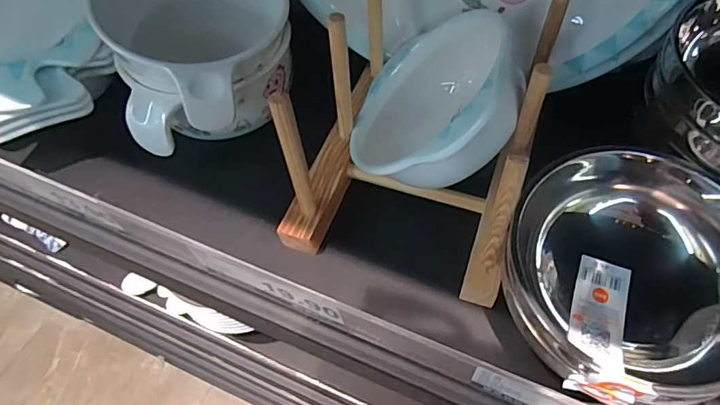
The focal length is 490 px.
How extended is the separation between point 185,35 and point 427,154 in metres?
0.207

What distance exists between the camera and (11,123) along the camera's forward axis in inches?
11.99

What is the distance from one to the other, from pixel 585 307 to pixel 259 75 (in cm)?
23.2

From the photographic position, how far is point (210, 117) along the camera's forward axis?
288 millimetres

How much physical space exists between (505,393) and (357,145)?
0.528 ft

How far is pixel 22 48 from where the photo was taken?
0.302m

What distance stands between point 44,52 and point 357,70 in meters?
0.191

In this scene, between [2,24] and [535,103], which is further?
[2,24]

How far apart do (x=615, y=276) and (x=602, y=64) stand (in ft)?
0.422

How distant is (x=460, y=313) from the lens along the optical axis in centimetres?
26.9

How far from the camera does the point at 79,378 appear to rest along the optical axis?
5.019 ft

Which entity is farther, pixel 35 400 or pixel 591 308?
pixel 35 400

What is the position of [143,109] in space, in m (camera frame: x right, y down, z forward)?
(-0.127, -0.056, 0.300)

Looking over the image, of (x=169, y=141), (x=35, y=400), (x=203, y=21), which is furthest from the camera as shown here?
(x=35, y=400)

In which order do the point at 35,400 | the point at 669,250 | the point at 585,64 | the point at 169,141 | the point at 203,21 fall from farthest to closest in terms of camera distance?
the point at 35,400, the point at 203,21, the point at 169,141, the point at 585,64, the point at 669,250

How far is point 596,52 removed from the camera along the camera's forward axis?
270 mm

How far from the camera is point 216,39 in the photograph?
0.347 meters

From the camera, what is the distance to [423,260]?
339 mm

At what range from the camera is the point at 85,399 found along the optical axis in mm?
1504

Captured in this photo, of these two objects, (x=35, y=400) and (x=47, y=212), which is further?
(x=35, y=400)

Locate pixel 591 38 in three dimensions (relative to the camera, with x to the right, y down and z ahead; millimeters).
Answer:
(137, -97, 268)

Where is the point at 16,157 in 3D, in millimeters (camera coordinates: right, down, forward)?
(-225, -31, 347)

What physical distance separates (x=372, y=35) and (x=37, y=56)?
0.202 m
